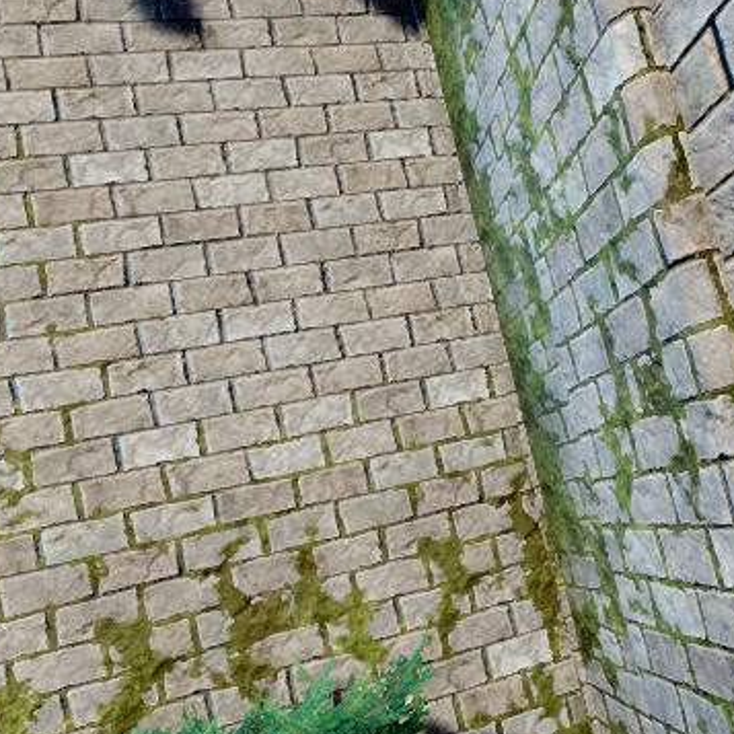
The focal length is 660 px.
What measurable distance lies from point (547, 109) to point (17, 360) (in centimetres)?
279

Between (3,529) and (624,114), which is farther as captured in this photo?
(3,529)

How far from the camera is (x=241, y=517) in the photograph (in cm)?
348

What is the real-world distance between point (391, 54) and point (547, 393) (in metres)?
2.36

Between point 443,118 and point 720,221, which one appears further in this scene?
point 443,118

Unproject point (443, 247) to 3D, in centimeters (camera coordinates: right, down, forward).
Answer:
(47, -69, 395)

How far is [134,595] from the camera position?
334 centimetres

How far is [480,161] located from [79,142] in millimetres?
2136

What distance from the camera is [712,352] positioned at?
5.52 ft

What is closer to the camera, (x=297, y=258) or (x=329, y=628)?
(x=329, y=628)

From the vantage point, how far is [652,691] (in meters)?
2.26

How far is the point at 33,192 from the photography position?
12.4 ft

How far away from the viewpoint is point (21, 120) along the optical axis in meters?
3.87

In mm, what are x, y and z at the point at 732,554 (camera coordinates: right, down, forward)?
(1029, 527, 1684)

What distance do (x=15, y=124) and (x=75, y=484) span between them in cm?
191

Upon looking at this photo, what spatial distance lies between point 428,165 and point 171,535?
100 inches

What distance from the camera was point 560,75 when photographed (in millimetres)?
2251

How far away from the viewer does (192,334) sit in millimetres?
3681

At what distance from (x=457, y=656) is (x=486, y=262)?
2.24 meters

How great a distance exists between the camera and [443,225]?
3.98 m

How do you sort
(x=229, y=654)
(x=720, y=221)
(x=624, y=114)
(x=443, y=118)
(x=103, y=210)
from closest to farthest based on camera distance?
(x=720, y=221)
(x=624, y=114)
(x=229, y=654)
(x=103, y=210)
(x=443, y=118)

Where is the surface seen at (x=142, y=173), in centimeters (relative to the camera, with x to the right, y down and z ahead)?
(-117, -102, 386)

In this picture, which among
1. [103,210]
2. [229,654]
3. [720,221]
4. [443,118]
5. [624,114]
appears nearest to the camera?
[720,221]
